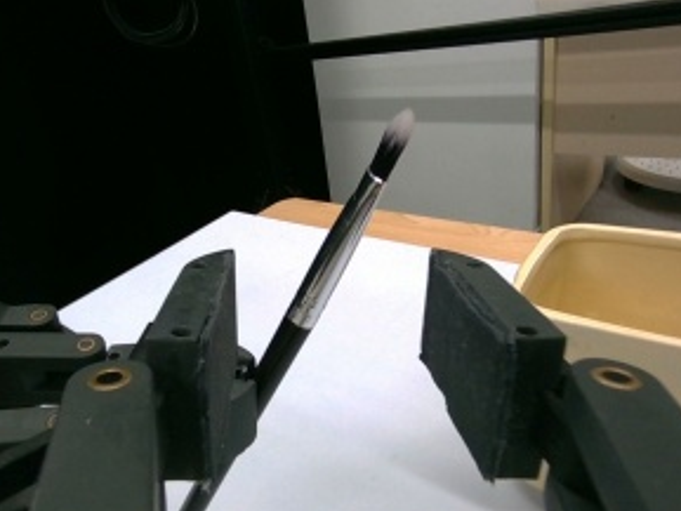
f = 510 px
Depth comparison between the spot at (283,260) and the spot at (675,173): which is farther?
spot at (675,173)
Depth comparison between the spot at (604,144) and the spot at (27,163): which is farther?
spot at (604,144)
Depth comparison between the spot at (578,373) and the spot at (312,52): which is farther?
spot at (312,52)
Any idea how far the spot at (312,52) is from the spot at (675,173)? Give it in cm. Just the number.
118
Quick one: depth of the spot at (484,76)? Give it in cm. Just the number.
144
